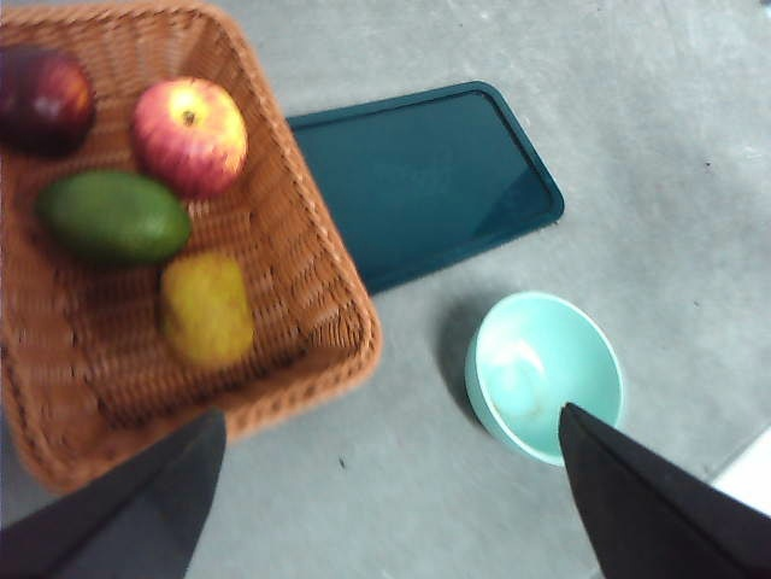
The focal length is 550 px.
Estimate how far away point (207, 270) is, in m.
0.317
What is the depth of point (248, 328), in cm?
32.7
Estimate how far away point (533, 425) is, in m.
0.421
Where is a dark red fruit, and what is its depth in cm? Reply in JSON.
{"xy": [42, 98], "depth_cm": 32.2}
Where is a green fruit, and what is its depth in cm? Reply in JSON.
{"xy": [112, 218], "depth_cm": 31.4}
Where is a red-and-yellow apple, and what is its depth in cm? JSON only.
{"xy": [189, 135], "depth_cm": 33.5}
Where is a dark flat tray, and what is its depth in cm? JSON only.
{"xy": [422, 175], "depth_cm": 48.1}
